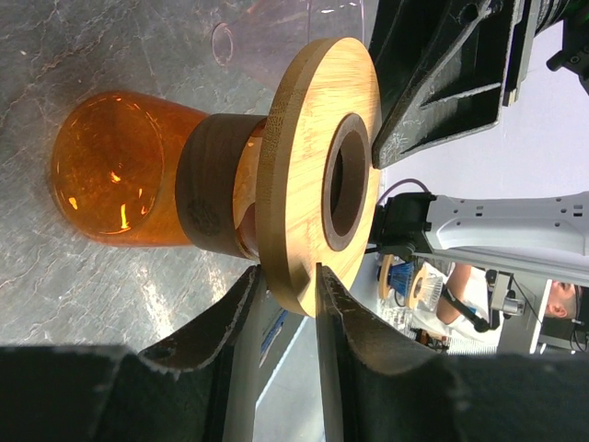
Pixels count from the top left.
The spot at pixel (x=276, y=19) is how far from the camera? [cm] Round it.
Estimated at 38 centimeters.
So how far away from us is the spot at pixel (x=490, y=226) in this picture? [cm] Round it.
It's 50 centimeters away.
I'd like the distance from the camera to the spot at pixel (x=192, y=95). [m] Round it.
Approximately 0.29 meters.
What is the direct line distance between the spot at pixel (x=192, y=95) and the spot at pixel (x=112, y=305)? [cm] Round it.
~15 centimeters
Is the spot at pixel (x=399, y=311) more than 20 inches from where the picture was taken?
Yes
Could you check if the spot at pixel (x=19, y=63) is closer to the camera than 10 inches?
Yes
